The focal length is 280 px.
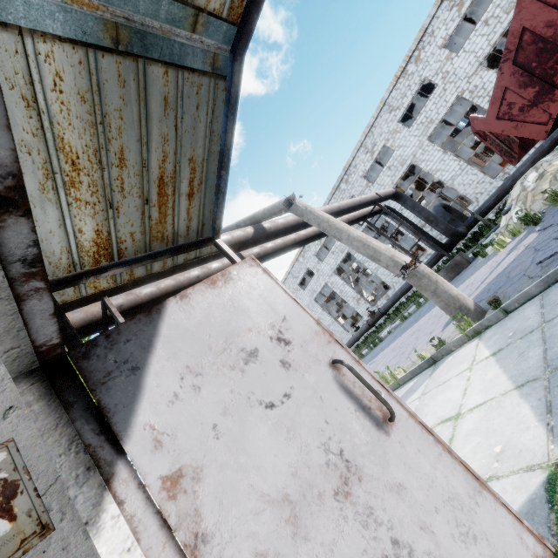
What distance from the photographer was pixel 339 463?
1307 mm

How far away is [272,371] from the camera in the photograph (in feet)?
4.91

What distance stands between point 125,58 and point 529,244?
27.0 feet

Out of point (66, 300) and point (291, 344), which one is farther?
point (66, 300)

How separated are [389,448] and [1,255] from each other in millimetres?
1754

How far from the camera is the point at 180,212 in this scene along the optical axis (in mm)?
2363

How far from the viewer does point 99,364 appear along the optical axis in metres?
1.31

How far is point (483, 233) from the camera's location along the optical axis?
16.0 metres

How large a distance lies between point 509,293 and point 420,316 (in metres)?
6.87

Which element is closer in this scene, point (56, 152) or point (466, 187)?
point (56, 152)

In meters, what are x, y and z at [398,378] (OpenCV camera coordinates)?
(2.49, 2.07, 5.80)

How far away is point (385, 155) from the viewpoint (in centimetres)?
2877

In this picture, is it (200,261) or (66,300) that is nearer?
(66,300)

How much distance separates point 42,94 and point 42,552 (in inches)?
120

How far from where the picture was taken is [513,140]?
797 centimetres

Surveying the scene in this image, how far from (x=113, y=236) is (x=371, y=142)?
79.1 feet

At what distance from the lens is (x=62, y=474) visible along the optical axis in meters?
1.07

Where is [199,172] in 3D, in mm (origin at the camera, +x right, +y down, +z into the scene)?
(-653, -874, 2283)

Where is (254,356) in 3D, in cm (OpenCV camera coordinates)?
(-14, 42, 152)

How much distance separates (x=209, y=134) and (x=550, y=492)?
3244mm

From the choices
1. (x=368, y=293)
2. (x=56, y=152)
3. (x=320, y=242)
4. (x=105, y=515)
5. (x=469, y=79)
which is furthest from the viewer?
(x=368, y=293)

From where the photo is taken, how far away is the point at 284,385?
1.47 m

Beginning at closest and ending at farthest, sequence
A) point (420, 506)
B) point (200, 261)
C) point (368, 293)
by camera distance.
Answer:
point (420, 506)
point (200, 261)
point (368, 293)
